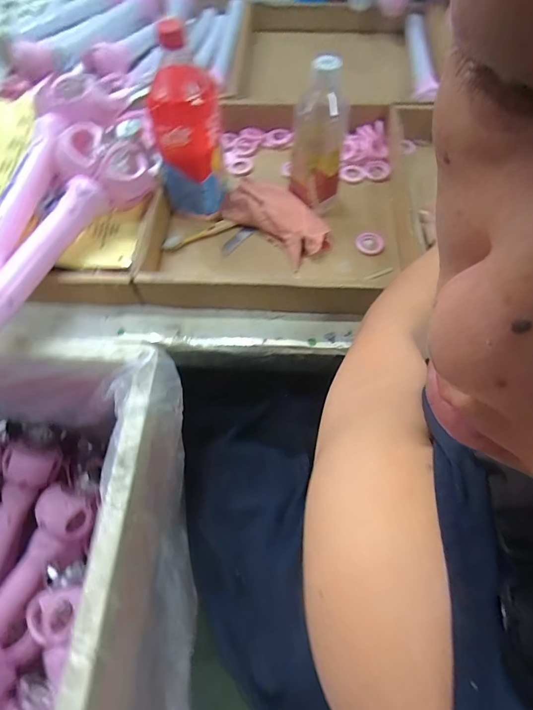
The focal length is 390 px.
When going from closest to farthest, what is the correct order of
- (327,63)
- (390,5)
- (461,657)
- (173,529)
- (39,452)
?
1. (461,657)
2. (327,63)
3. (173,529)
4. (39,452)
5. (390,5)

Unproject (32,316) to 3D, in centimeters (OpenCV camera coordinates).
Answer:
(-29.6, -4.9, 49.6)

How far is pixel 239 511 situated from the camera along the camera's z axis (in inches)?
18.75

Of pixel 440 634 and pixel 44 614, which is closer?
pixel 440 634

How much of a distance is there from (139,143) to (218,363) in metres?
0.307

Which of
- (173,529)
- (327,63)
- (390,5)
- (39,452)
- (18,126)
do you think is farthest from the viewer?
(390,5)

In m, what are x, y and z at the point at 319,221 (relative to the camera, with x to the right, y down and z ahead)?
(0.075, -0.189, 0.555)

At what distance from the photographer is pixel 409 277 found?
39.1 cm

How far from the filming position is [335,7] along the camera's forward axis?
80.7cm

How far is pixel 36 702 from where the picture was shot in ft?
1.901

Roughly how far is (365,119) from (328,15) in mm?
374

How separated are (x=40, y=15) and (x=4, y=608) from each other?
1.029m

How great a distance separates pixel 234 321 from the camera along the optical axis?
50.0 cm

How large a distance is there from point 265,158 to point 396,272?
0.307 metres

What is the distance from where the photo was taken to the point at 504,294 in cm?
6.5

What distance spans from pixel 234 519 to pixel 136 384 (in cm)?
19.8

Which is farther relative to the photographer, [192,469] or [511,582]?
[192,469]

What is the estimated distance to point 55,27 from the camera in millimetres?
721

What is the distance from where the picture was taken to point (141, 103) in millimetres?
638

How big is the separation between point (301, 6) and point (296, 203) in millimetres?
563

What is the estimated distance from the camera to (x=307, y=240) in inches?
21.01

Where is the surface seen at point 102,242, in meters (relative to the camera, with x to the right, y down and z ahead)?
(-0.212, -0.146, 0.509)

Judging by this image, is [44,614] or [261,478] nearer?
[261,478]
